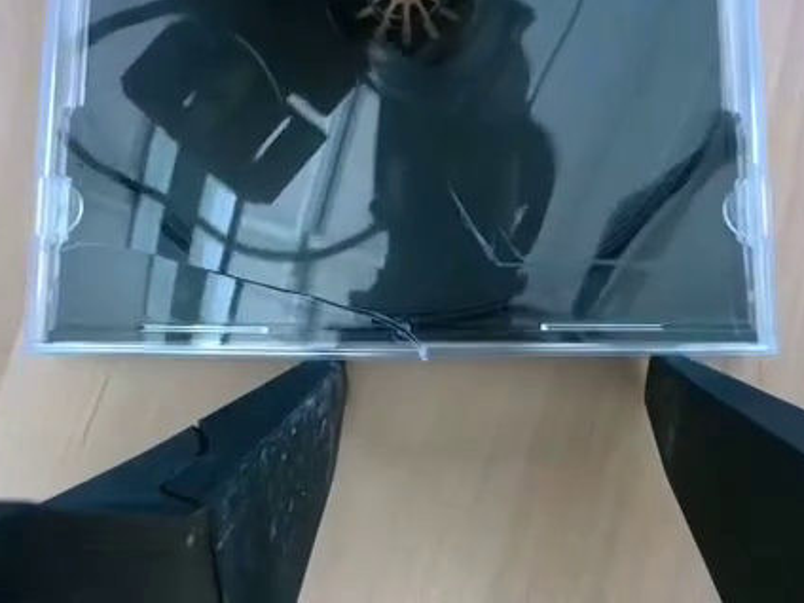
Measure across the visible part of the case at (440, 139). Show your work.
Physical size ≈ 13.3 cm
Edges: (40, 139), (763, 139)
Apparent size = 763 − 40 = 723 px
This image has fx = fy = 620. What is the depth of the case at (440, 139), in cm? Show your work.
Depth = focal length × physical size / apparent size = 620 × 13.3 / 723 = 11.4 cm
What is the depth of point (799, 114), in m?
0.113
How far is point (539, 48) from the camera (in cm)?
11.4
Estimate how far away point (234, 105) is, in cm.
11.3
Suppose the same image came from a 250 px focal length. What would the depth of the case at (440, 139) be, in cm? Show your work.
Depth = focal length × physical size / apparent size = 250 × 13.3 / 723 = 4.6 cm
